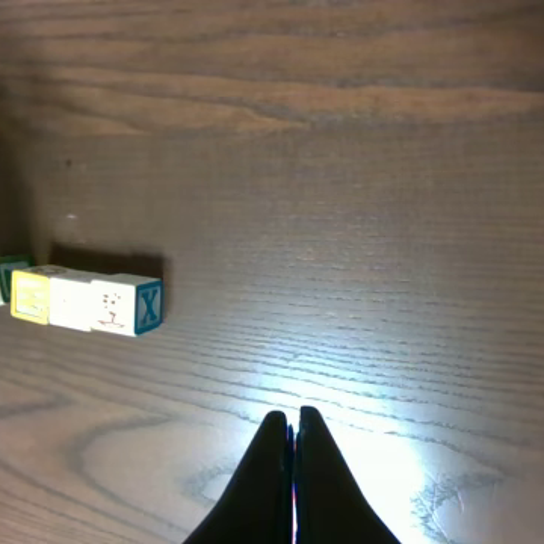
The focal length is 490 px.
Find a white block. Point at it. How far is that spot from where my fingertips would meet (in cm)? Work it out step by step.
Where the fingertips would meet: pixel (282, 450), depth: about 9.5 cm
White block: pixel (129, 295), depth: about 27.9 cm
Forward = object depth - fingertip depth = 27.9 - 9.5 = 18.4 cm
Right of the fingertips: about -8.8 cm
Down from the fingertips: about -2.0 cm
Total distance = sqrt(forward^2 + right^2 + down^2) = sqrt(18.4^2 + (-8.8)^2 + (-2.0)^2) = 20.5 cm
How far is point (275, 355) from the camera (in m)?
0.287
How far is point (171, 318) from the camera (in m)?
0.306
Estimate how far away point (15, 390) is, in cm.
35.5
